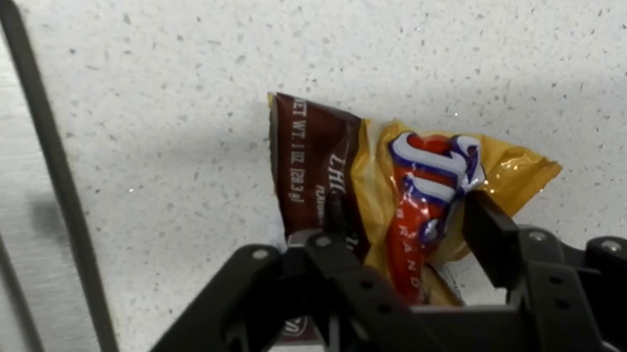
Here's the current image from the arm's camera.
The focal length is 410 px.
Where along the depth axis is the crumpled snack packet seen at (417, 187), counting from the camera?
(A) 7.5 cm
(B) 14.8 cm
(B)
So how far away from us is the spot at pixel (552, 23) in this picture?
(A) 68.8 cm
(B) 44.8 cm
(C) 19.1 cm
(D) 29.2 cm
(C)
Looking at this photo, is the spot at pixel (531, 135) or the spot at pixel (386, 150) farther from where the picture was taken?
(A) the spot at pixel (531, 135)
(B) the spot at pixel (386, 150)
(A)
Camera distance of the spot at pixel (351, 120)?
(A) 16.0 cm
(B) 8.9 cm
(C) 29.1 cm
(A)
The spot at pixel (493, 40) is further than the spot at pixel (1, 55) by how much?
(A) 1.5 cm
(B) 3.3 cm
(B)
